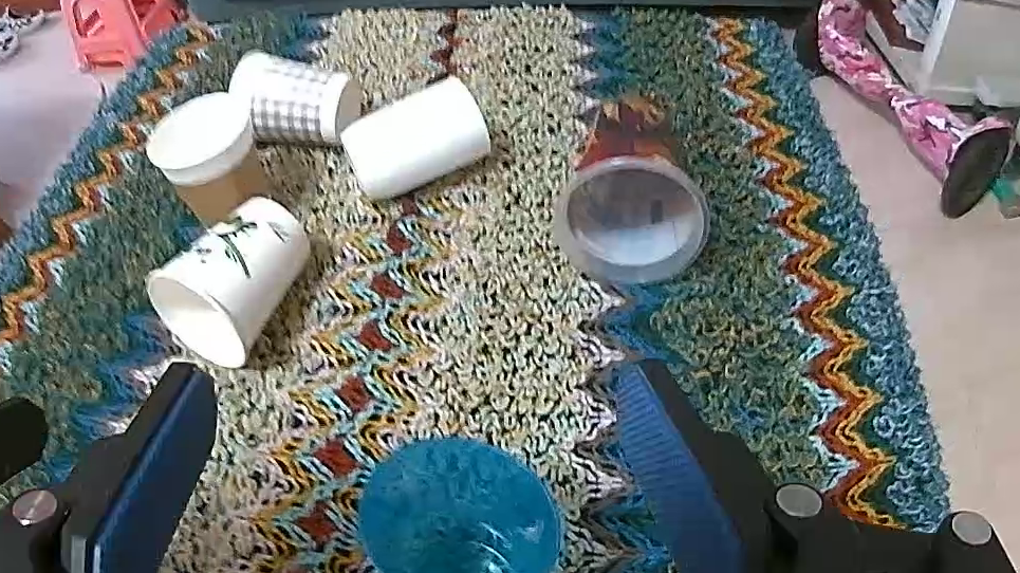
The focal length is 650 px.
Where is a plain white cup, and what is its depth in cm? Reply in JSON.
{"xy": [418, 141], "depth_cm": 42.8}
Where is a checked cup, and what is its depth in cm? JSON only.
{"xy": [296, 98], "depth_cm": 46.7}
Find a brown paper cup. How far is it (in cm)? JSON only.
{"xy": [209, 156], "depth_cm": 38.9}
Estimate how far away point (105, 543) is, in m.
0.068
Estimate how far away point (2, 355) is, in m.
0.392
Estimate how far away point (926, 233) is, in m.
1.114
